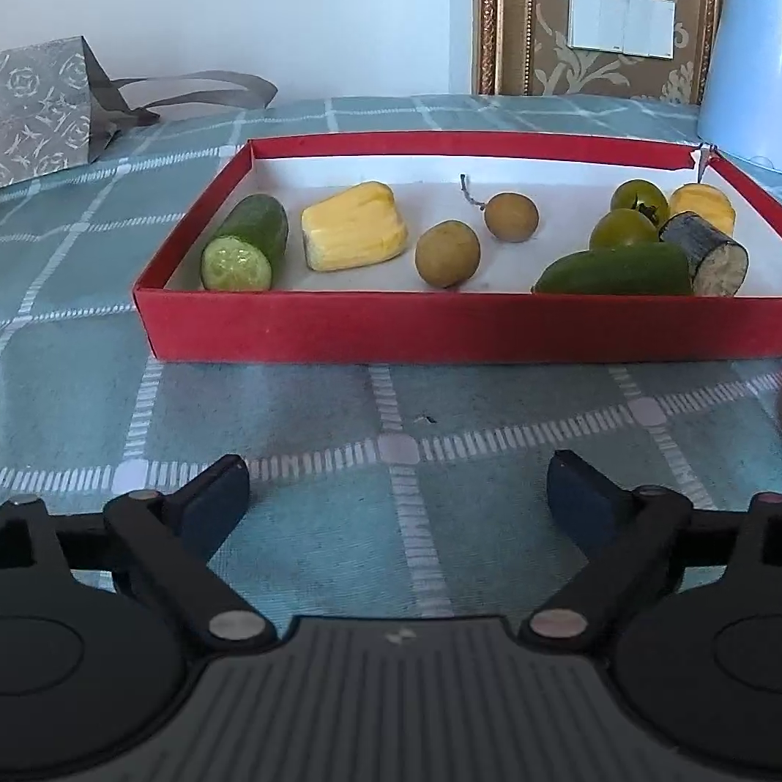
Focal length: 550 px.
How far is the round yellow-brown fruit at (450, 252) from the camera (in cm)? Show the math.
Real span ≈ 2.9 cm
Edges: (416, 266), (479, 242)
Span in the image = √((479 − 416)² + (266 − 242)²) = 67 px
Depth = focal length × real span / span in the image = 550 × 2.9 / 67 = 23.8 cm
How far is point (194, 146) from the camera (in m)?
0.427
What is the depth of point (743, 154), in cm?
44.2
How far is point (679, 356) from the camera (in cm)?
19.7
